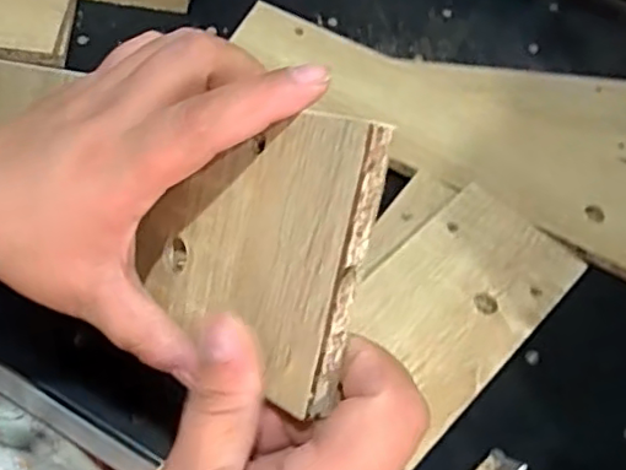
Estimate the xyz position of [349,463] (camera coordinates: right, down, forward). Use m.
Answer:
(0.008, 0.060, 0.192)

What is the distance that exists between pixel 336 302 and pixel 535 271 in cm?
30.0

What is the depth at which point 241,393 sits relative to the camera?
20.8cm

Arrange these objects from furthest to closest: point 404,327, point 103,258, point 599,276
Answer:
point 599,276 > point 404,327 > point 103,258

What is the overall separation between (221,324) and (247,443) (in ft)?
0.12

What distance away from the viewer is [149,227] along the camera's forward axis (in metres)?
0.26

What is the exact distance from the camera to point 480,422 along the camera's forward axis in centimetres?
45.1

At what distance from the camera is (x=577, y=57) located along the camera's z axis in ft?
2.25

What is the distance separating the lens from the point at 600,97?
2.052ft

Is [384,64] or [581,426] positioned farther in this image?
[384,64]

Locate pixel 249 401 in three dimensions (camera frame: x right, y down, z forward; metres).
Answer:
(-0.020, 0.049, 0.210)

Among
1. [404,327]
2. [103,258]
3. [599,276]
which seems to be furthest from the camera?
[599,276]

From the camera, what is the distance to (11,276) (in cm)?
24.5

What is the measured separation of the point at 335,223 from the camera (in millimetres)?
209

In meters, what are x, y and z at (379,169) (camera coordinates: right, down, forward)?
(0.018, -0.019, 0.209)

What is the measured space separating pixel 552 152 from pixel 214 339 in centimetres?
42.3

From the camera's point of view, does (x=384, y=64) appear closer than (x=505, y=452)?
No

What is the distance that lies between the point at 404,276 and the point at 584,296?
14.3cm

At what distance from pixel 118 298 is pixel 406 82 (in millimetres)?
386

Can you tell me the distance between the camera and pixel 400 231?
19.17 inches

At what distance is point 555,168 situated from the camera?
0.56 m

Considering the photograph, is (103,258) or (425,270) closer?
(103,258)

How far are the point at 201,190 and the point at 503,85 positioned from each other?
424mm
